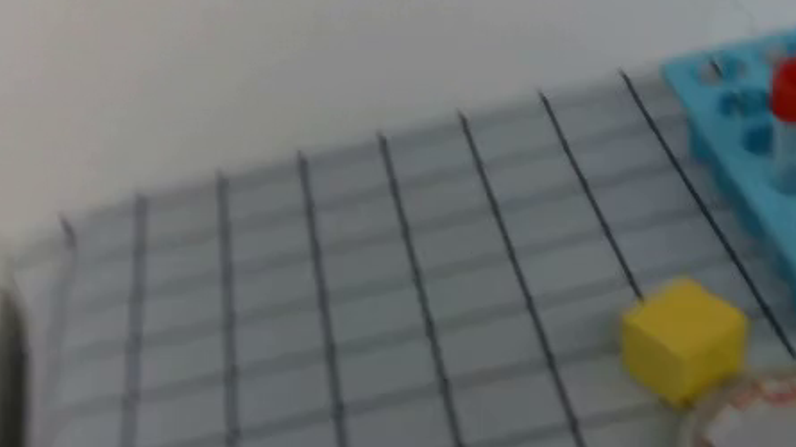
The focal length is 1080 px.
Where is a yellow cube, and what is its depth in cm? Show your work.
Pixel: (682, 335)
Edges: (632, 373), (734, 307)
Apparent size = sqrt((734 - 632)^2 + (373 - 307)^2) = 121 px
Physical size ≈ 5.3 cm
Depth = focal length * physical size / apparent size = 1080 * 5.3 / 121 = 47.3 cm
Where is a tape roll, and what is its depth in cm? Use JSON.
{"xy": [789, 387], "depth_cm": 45.2}
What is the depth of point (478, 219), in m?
0.59
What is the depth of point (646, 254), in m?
0.55
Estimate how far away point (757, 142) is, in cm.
52.3
